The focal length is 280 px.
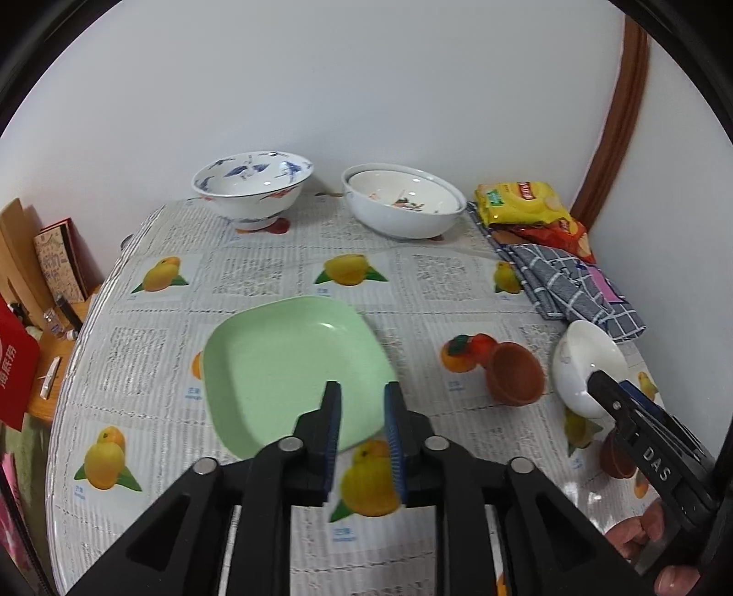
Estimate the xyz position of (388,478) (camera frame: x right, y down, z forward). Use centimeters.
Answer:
(2.0, 12.4, 19.4)

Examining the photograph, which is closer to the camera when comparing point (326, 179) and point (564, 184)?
point (326, 179)

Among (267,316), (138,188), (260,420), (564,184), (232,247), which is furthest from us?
(564,184)

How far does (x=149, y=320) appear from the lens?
0.820 feet

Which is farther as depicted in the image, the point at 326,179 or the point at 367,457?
the point at 326,179

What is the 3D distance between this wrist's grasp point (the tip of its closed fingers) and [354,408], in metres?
0.095

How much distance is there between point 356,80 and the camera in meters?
0.335

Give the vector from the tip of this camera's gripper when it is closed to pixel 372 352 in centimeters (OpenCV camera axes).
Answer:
(0.8, -0.8, 9.9)

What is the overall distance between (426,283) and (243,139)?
385mm

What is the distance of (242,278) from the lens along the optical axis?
1.014 ft

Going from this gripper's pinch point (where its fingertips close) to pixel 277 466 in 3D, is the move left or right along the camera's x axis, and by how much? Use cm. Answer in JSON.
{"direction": "left", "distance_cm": 2.2}

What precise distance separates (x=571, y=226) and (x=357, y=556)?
63.4 cm

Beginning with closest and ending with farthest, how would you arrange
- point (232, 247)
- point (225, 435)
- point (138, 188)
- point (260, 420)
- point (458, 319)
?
1. point (225, 435)
2. point (260, 420)
3. point (458, 319)
4. point (232, 247)
5. point (138, 188)

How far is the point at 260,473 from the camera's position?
63mm

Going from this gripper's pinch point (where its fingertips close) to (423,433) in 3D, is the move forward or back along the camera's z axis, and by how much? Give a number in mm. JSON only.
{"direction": "back", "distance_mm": 46}

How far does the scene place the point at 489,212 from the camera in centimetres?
43.9

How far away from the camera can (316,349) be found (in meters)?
0.246

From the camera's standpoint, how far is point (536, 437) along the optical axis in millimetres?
227

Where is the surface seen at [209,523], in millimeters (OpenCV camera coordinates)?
(-37, 50, 48)

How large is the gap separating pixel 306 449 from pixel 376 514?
0.486ft

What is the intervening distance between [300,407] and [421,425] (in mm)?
146

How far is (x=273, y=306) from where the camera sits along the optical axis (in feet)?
0.795

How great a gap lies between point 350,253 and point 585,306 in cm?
32.2

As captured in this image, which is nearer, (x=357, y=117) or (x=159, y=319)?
(x=159, y=319)

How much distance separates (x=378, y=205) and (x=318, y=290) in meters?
0.135

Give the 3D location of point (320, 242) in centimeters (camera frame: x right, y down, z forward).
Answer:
(-5.6, -10.5, 37.4)

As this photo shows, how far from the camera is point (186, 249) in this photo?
33.1 centimetres
